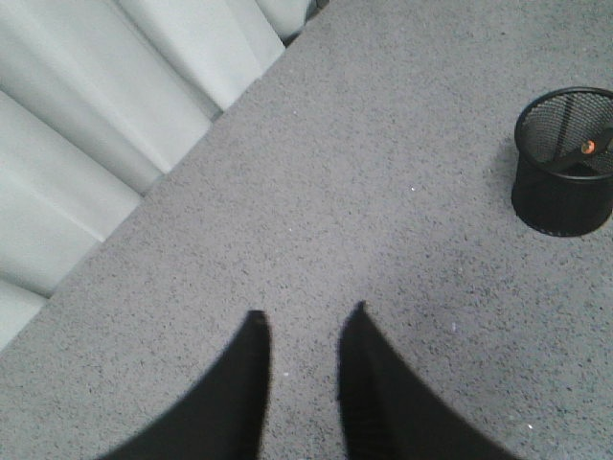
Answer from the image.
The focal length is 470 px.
### what is distance of the point at (x=595, y=133) to the camera
[centimetres]
39.3 centimetres.

### Which is further off, the point at (x=76, y=283) or the point at (x=204, y=400)?
The point at (x=76, y=283).

### Find the distance between the point at (x=578, y=231) and the point at (x=317, y=132). [centimetres]
28.8 centimetres.

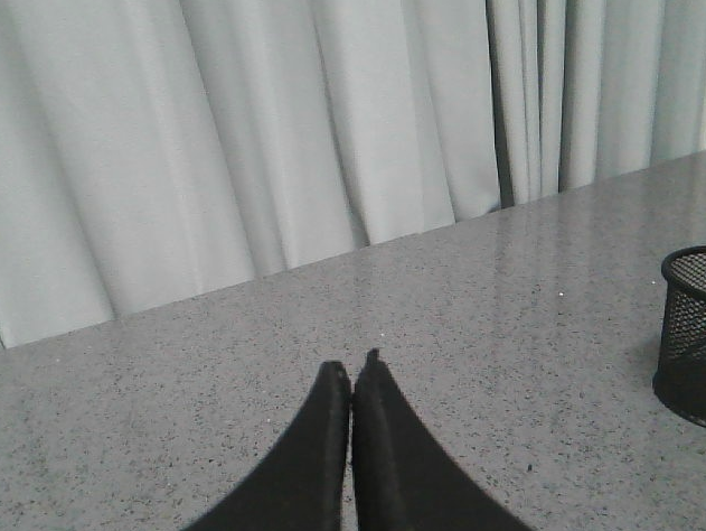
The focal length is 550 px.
### what is distance of the point at (x=500, y=411) to the camera
[centimetres]
40.3 centimetres.

### Which is further off, the point at (x=129, y=474) or the point at (x=71, y=167)?
The point at (x=71, y=167).

### Find the distance between the point at (x=129, y=474) and the point at (x=71, y=167). [centimetres]
32.0 centimetres.

